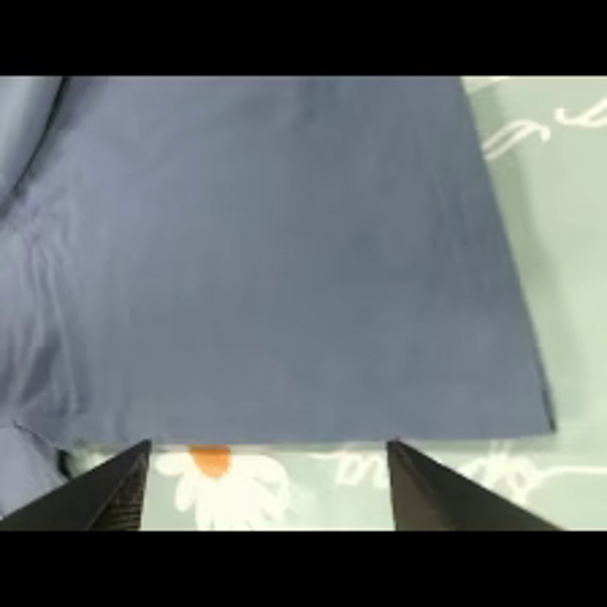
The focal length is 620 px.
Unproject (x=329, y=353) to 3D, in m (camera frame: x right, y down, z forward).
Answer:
(0.030, 0.007, 0.284)

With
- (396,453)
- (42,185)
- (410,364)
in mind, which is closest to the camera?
(396,453)

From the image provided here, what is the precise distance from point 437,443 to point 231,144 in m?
0.17

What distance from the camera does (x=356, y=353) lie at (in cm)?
27.3

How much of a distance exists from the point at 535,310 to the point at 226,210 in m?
0.15

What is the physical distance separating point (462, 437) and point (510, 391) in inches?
1.19

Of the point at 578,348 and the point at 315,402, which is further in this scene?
the point at 315,402

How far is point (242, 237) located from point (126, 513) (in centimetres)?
16.9

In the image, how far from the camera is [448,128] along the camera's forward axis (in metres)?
0.22

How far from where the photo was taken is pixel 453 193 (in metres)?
0.23

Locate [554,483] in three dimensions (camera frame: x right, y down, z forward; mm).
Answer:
(105, 53, 226)

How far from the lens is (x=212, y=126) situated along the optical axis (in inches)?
11.92

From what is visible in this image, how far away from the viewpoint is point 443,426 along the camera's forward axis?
252 millimetres

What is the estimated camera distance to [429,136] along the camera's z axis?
0.753ft

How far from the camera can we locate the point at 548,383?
22.0cm

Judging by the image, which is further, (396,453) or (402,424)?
(402,424)

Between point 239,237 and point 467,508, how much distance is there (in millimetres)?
195

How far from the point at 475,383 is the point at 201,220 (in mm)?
160

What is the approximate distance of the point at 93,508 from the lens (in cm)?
14.5

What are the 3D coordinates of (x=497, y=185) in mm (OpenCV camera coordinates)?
(82, -53, 218)

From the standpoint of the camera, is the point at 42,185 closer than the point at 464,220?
No

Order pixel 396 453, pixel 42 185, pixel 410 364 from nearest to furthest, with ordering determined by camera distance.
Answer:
pixel 396 453, pixel 410 364, pixel 42 185

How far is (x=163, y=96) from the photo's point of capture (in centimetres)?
31.9
